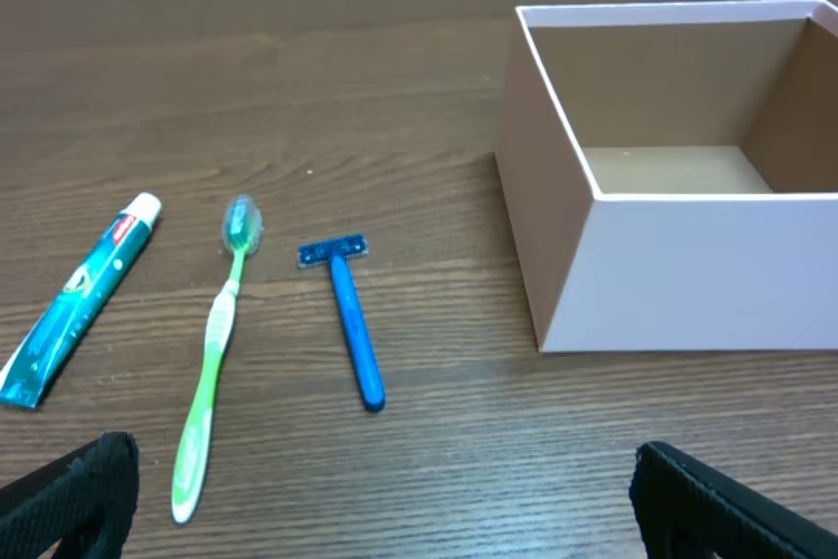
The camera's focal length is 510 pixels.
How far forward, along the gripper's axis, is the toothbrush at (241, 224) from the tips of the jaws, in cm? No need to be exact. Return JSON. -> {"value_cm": 22}
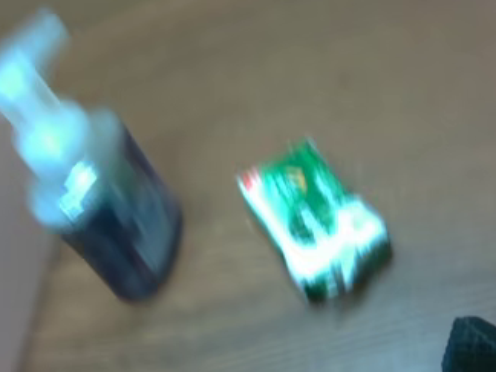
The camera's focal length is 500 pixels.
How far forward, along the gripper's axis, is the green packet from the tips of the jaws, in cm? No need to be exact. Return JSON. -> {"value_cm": 16}
